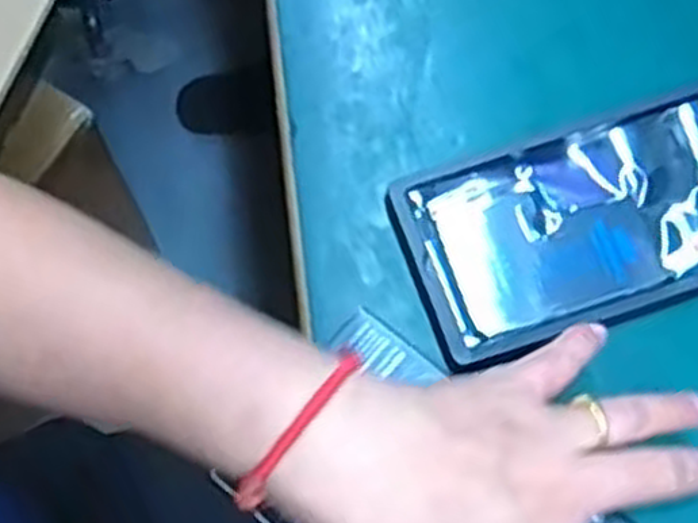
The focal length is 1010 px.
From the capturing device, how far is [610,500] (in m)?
0.35

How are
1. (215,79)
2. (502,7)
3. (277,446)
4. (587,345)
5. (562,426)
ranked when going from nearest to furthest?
(277,446) → (562,426) → (587,345) → (502,7) → (215,79)

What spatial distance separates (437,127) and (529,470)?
0.19 meters

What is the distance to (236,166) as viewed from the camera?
1228 mm

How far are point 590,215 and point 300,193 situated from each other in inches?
5.20

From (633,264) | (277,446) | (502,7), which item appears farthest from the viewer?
(502,7)

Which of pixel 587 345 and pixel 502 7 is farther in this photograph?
pixel 502 7

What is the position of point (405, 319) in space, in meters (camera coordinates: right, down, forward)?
(0.024, 0.025, 0.435)

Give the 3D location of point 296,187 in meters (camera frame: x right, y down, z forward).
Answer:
(-0.024, -0.034, 0.467)

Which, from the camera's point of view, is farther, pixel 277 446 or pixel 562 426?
pixel 562 426

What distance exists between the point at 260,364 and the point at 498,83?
0.22m

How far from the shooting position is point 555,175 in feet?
1.52

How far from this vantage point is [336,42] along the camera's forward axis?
0.49 m

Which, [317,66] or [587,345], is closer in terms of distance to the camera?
[587,345]

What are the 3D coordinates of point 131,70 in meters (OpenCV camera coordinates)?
(-0.282, -0.247, 1.310)

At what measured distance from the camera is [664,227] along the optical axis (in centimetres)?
45.2

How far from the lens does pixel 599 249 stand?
0.45 m

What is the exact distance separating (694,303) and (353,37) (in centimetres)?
20.4

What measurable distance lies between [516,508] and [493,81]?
22.7 cm

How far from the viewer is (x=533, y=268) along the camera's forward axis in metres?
0.45

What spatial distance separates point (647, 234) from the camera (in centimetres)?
45.2

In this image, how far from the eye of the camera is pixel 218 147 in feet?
4.09

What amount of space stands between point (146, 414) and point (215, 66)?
102.7cm
